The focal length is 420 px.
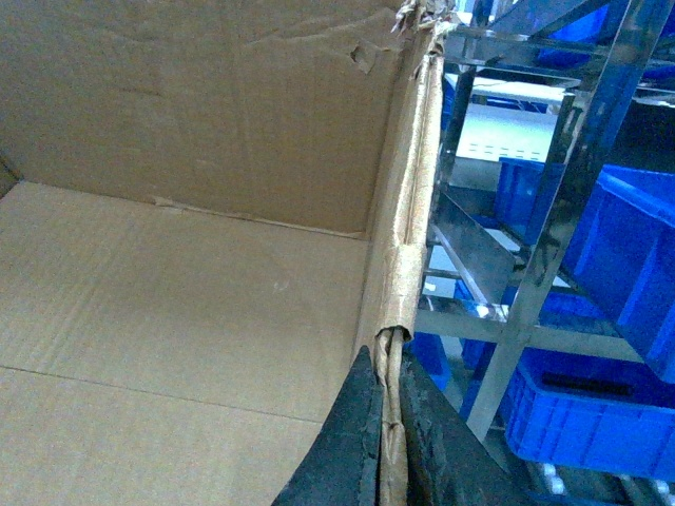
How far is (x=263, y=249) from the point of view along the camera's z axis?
320mm

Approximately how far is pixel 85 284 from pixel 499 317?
0.489m

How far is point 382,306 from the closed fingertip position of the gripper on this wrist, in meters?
0.014

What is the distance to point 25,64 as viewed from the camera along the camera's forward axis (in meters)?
0.247

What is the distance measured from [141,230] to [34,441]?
0.504 feet

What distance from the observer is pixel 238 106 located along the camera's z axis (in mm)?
248

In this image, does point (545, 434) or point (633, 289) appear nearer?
point (633, 289)

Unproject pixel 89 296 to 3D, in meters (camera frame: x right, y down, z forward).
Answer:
(-0.177, 0.025, 0.291)

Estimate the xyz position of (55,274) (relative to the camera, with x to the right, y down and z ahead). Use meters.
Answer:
(-0.206, 0.010, 0.299)

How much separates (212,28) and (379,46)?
0.280 feet

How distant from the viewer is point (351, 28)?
20.3cm

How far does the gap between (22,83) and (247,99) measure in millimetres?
143

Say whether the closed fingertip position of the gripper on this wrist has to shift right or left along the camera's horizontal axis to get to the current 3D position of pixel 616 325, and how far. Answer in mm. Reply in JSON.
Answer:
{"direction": "right", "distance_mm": 341}

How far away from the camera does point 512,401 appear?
79.4cm

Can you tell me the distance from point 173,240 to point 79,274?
6.7 cm

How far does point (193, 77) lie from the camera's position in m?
0.236

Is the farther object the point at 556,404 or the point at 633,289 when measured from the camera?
the point at 556,404

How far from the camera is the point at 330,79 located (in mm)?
225

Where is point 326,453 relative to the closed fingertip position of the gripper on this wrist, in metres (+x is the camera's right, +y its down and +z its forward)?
(-0.012, 0.008, -0.035)

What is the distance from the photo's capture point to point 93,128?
280mm

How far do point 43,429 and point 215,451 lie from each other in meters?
0.100

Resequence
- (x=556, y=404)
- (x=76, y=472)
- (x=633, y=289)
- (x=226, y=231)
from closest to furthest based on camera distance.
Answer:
(x=76, y=472) → (x=226, y=231) → (x=633, y=289) → (x=556, y=404)

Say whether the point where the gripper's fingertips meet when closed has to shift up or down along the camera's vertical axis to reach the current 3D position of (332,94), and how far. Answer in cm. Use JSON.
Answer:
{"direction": "up", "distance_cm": 11.5}

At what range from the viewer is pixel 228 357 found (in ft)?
0.893

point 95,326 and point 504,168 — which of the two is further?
point 504,168

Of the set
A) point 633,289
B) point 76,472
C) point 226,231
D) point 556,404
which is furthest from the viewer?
point 556,404

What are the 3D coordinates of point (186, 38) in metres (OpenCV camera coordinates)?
(-0.083, -0.116, 0.219)
